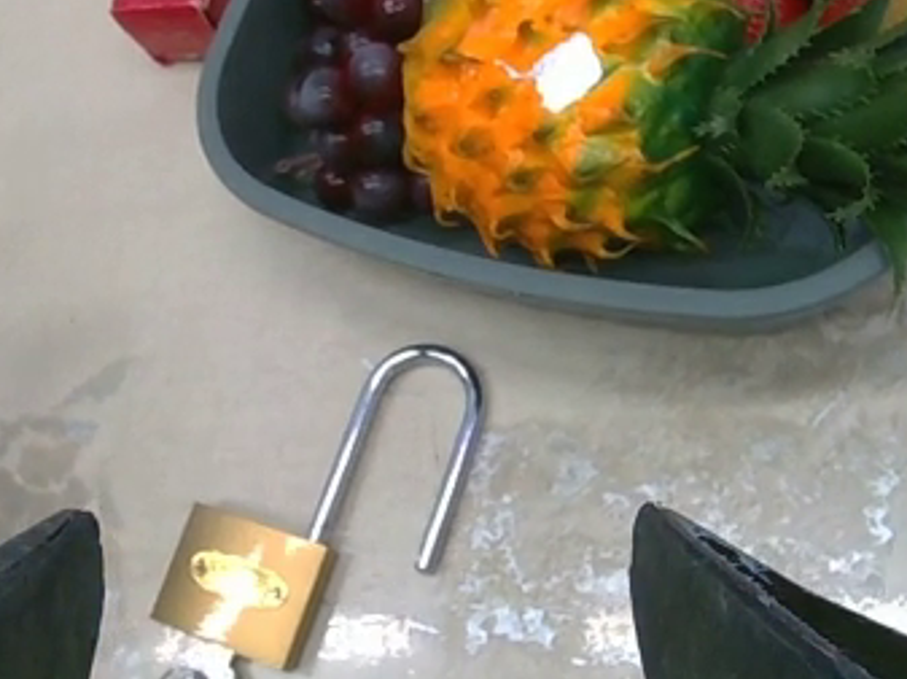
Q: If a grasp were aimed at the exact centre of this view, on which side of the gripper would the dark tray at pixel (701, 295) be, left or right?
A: right
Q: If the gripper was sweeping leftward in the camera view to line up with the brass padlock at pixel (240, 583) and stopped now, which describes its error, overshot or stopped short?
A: stopped short
